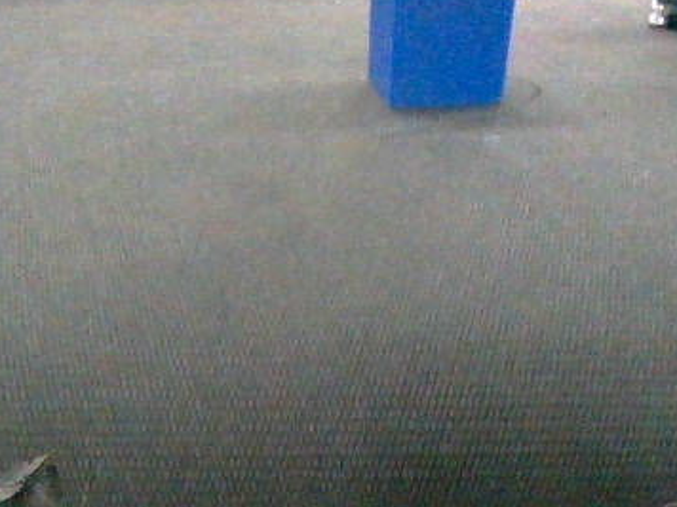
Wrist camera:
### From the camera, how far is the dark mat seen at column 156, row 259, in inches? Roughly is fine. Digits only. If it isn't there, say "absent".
8

